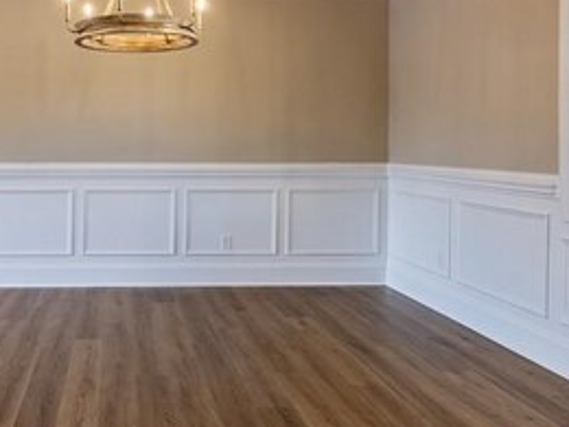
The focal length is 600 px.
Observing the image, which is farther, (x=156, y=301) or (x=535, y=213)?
(x=156, y=301)

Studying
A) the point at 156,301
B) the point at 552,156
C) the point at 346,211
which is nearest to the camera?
the point at 552,156

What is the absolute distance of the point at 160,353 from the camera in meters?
3.72

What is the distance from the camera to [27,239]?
199 inches

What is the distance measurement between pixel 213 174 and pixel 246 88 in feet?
2.73

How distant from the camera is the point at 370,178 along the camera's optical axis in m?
5.89

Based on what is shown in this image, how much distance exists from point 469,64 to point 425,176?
39.5 inches

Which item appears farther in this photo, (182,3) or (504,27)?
(182,3)

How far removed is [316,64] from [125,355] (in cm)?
324

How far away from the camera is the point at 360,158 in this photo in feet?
19.2

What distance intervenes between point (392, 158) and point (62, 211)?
119 inches

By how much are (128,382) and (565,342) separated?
2.44 metres

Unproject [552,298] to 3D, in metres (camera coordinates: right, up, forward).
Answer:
(1.45, -0.46, 4.04)

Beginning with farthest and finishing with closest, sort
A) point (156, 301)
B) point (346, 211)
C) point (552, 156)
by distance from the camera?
1. point (346, 211)
2. point (156, 301)
3. point (552, 156)

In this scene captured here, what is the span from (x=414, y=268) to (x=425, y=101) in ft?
4.56

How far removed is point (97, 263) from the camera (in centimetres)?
525

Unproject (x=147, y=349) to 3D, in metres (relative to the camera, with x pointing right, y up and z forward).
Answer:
(-0.87, -0.85, 3.77)

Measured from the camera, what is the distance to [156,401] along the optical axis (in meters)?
3.04

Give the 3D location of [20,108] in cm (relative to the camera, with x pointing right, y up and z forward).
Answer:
(-232, 92, 494)

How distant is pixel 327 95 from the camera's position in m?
5.70

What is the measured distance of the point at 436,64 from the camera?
5.08 meters

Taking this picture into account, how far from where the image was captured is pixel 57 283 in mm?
5139
